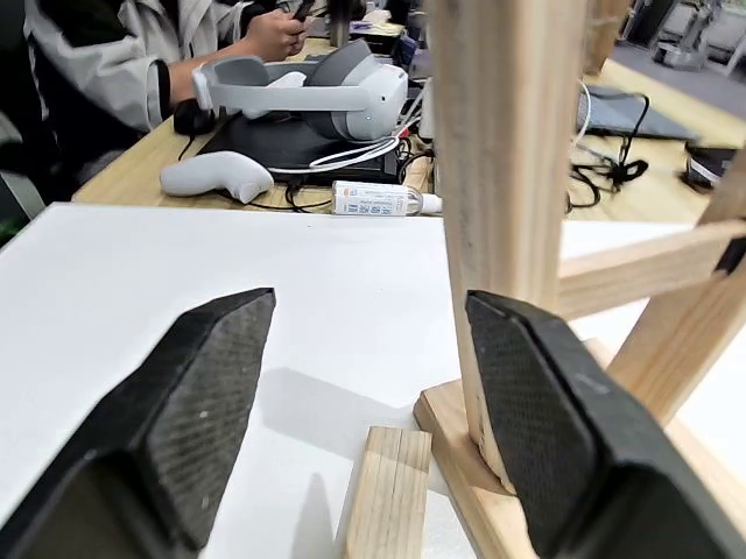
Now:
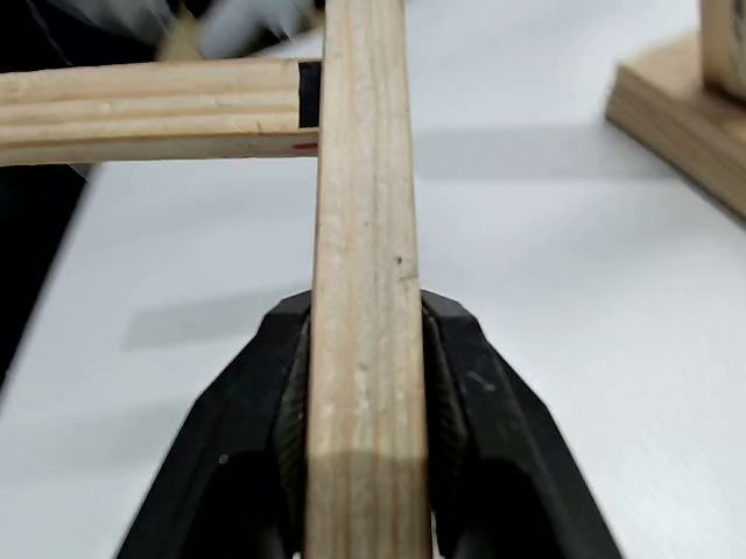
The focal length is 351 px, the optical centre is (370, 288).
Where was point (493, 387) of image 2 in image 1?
on the gripper
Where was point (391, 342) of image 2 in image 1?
out of view
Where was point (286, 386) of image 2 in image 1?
on the gripper
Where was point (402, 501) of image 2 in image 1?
out of view
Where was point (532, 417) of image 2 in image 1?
on the gripper
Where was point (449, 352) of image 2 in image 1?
on the gripper
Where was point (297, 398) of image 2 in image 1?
on the gripper
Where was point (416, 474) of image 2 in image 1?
out of view
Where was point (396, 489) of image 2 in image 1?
out of view
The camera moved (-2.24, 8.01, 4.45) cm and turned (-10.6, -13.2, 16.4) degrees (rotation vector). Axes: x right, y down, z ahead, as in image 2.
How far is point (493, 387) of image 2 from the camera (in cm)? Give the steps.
Match in image 1: it moves with the camera, so can't triangulate
Depth by eye ≈ 5.8 cm
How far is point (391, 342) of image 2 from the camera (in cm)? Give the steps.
Match in image 1: out of view, so can't triangulate
Depth by eye ≈ 7.0 cm
